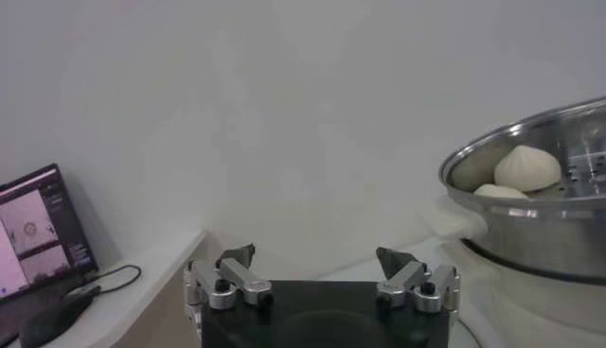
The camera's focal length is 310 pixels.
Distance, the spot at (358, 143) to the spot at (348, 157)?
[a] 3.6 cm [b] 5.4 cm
[a]
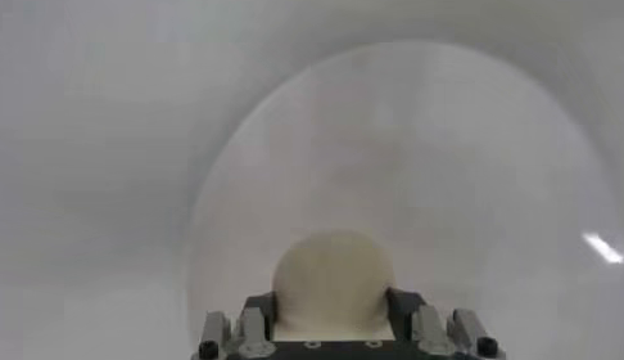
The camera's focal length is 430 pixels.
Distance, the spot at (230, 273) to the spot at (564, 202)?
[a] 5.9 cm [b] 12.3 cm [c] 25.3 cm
[c]
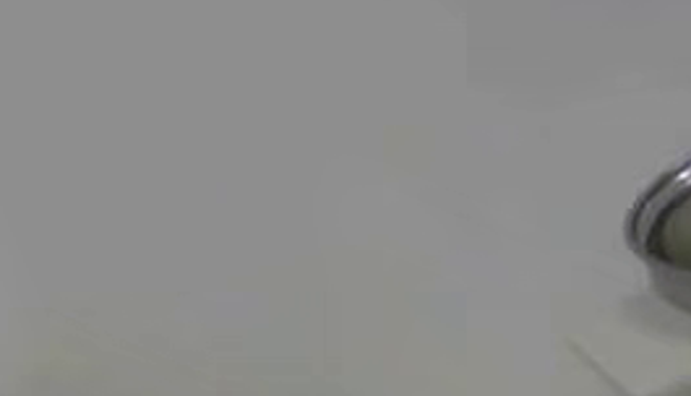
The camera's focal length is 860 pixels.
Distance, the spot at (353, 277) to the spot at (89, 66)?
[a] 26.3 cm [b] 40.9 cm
[a]
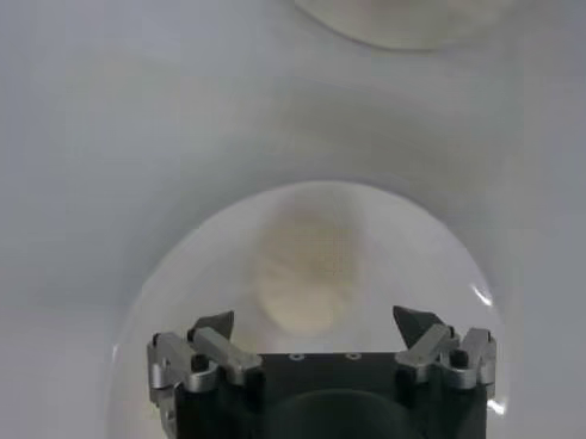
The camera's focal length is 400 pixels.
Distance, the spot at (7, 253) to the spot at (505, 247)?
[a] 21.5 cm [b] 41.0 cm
[b]
